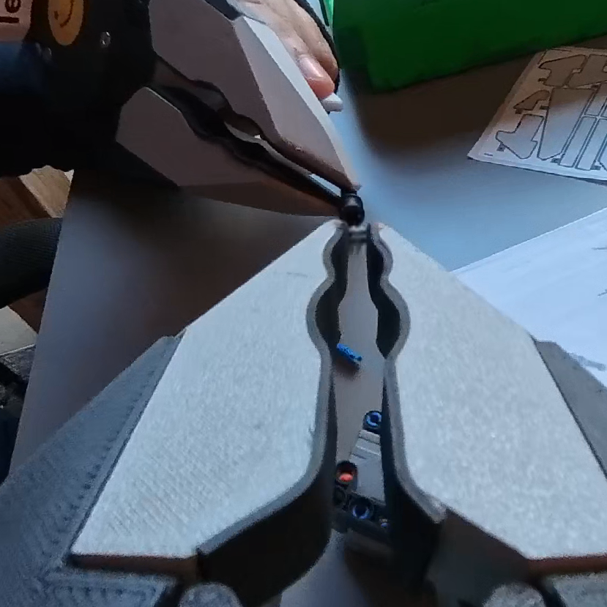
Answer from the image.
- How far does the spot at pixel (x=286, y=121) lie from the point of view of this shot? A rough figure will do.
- Estimated at 17 cm.
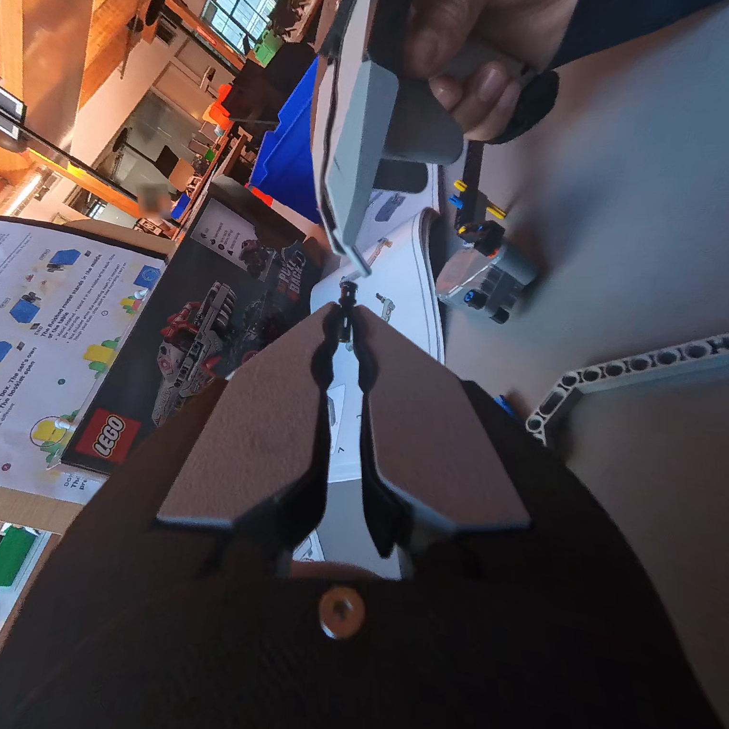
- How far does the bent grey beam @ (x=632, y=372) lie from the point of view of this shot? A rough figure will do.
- Estimated at 15 cm.
